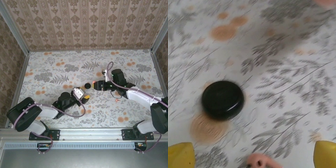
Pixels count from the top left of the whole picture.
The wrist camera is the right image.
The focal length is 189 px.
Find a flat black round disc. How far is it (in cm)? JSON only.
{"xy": [222, 100], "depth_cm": 20.0}
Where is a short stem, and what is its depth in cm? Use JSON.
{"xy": [275, 137], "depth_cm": 19.0}
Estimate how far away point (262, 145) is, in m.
0.186
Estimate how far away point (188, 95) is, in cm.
23.4
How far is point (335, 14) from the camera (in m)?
0.332
